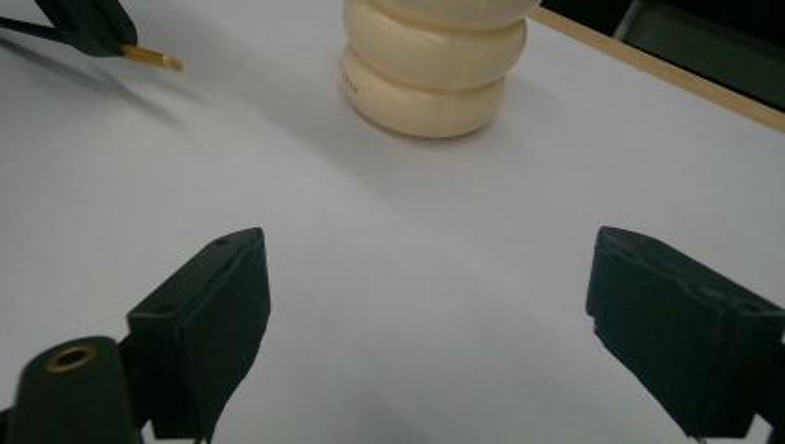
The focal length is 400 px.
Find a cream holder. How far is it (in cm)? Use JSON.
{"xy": [430, 63], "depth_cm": 19.6}
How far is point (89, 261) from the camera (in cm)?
15.8
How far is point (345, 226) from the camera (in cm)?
18.8
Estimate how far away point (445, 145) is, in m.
0.239
